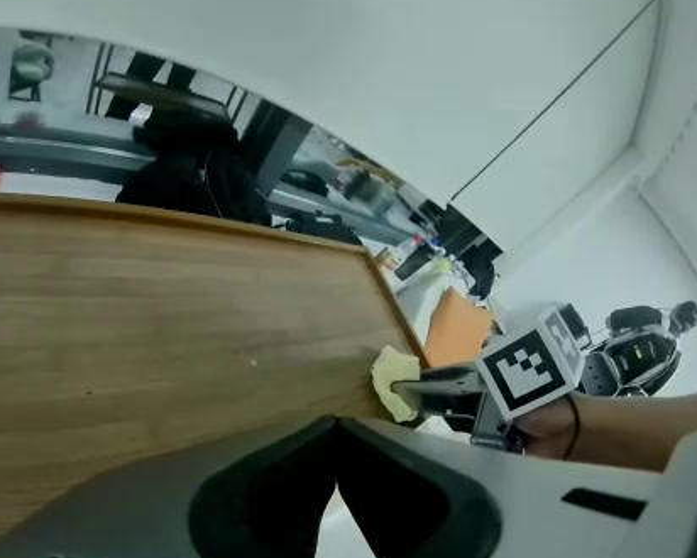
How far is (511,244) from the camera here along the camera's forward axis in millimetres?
2255

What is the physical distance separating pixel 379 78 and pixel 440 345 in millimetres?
1034

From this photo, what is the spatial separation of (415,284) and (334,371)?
1.004 m

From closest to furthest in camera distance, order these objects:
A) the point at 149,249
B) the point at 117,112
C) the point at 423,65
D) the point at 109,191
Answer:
the point at 149,249
the point at 109,191
the point at 423,65
the point at 117,112

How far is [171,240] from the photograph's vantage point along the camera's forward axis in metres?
0.225

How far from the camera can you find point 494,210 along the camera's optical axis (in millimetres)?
1476

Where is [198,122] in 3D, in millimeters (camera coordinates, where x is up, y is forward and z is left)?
(495, 655, 454)

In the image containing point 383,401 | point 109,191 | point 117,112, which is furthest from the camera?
point 117,112

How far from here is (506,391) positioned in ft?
0.605

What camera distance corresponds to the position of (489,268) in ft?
7.546

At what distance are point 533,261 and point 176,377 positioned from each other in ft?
9.886

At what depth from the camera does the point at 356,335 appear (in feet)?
1.076

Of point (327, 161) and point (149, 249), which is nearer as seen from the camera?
point (149, 249)

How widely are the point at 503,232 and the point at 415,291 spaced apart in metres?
1.227

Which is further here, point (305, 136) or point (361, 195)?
point (361, 195)

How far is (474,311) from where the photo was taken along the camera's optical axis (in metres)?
1.258

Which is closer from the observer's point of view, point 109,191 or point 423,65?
point 109,191

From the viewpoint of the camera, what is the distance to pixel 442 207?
1.177 m

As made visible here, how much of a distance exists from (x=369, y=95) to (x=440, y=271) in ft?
2.858

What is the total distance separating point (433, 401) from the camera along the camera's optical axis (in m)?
0.254

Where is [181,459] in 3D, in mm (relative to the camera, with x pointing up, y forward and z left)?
(-54, 57, 49)

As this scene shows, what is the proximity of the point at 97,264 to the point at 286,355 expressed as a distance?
0.195 meters

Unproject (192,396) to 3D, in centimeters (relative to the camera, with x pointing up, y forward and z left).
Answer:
(-9.0, 16.4, 12.0)
